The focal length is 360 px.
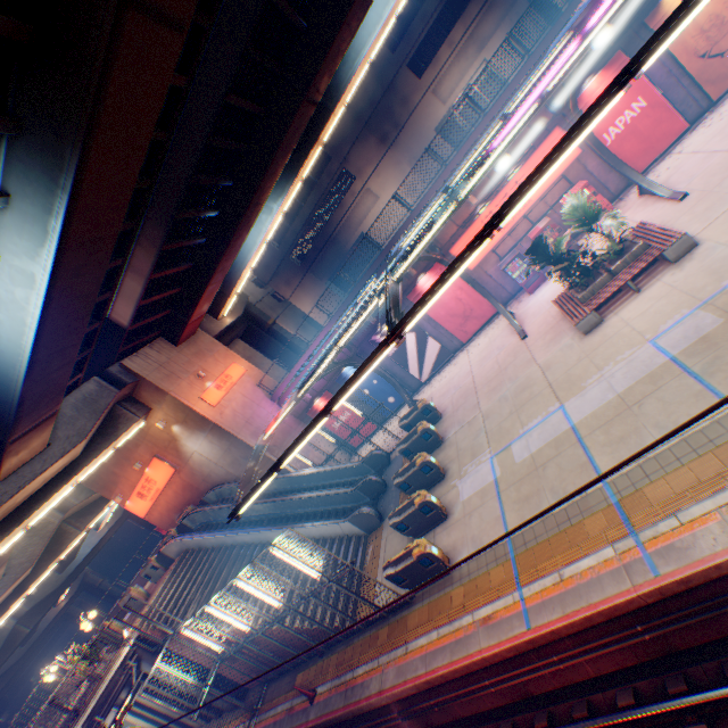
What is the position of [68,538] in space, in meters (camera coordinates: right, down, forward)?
(-21.25, 12.57, 26.20)

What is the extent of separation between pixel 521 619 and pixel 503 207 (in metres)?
9.01

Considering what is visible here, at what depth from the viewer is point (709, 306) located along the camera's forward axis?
9.39m

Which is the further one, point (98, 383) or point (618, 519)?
point (98, 383)

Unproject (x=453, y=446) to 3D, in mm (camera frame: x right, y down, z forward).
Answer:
(3833, 3540, 15625)

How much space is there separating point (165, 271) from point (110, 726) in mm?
20545

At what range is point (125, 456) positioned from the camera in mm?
23859

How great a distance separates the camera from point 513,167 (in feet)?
54.6

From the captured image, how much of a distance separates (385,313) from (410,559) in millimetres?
8198

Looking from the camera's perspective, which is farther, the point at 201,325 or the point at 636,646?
the point at 201,325

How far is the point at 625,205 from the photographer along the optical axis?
15953 millimetres

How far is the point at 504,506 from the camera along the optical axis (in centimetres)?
1106

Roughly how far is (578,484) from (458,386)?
9.55m

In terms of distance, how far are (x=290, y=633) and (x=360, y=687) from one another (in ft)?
13.7

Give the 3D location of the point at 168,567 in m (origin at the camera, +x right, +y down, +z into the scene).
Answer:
(-11.34, 11.80, 21.16)

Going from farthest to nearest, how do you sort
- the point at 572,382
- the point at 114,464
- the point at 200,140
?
1. the point at 114,464
2. the point at 200,140
3. the point at 572,382

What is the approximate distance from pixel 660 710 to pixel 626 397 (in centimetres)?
647

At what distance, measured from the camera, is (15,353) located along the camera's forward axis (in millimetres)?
10672

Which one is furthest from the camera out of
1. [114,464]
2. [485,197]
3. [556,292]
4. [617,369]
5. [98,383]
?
[114,464]

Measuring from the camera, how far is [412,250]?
29.6 feet

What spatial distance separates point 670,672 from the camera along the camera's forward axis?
22.4 ft

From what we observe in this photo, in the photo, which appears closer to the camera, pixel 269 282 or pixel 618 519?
pixel 618 519

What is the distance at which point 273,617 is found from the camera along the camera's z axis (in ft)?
44.9
